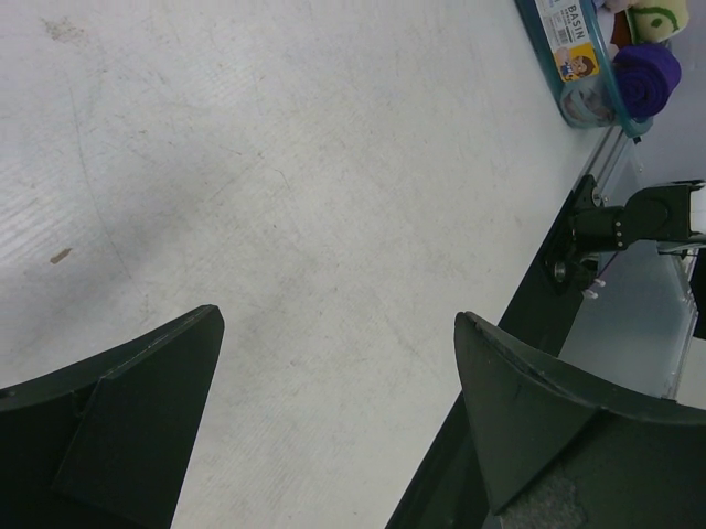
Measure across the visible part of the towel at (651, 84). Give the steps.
Real span ≈ 8.4 cm
Opposite edges: (639, 46), (660, 109)
Span in the image = √((660 − 639)² + (109 − 46)²) = 66 px
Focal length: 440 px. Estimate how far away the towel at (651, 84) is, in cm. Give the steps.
Distance from the camera = focal length × real span / span in the image = 440 × 8.4 / 66 = 56.0 cm
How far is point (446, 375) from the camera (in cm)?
44.7
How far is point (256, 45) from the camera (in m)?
0.322
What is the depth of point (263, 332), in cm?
32.1
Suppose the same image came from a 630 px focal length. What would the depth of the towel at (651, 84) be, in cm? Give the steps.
Distance from the camera = focal length × real span / span in the image = 630 × 8.4 / 66 = 80.2 cm
